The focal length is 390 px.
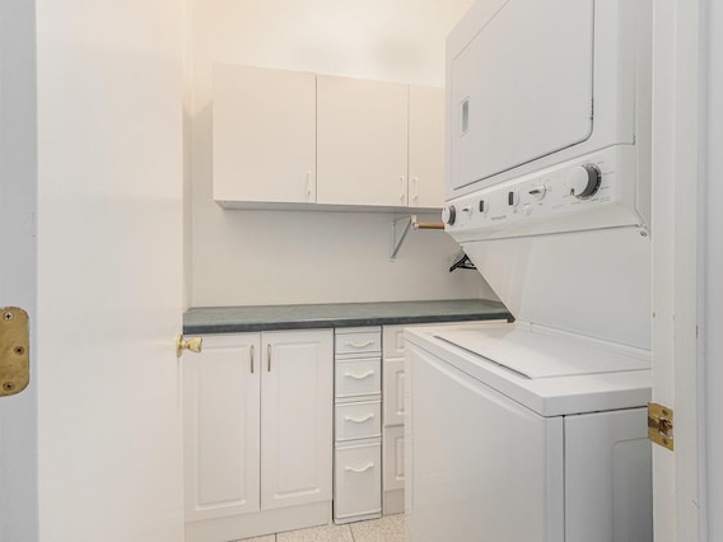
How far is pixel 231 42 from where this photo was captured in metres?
2.38

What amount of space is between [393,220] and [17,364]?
2399 millimetres

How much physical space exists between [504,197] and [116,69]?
0.98 metres

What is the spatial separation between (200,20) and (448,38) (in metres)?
1.65

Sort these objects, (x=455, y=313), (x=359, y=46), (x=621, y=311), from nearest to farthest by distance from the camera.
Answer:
(x=621, y=311) < (x=455, y=313) < (x=359, y=46)

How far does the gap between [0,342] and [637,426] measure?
1.01m

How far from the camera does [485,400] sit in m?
0.92

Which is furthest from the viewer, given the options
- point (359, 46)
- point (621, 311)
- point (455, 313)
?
point (359, 46)

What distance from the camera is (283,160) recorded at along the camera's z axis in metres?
2.14

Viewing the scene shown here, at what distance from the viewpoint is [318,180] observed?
86.1 inches

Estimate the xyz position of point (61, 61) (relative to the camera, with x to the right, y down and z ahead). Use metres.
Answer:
(-0.35, -0.25, 0.46)

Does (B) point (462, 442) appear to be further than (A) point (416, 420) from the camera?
No

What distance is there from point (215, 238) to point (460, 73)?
167cm

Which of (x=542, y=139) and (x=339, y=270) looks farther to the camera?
(x=339, y=270)

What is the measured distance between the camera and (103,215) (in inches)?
23.1

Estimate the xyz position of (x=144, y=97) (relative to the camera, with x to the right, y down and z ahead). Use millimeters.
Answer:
(-434, -347, 780)

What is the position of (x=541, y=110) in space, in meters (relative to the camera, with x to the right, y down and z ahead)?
(0.47, -0.42, 1.03)

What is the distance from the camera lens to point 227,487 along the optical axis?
6.01ft

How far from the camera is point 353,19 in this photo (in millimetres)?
2576

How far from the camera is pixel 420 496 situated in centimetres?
128

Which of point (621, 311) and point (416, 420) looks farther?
point (416, 420)

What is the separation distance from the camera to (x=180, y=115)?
3.66 ft

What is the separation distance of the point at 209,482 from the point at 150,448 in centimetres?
119
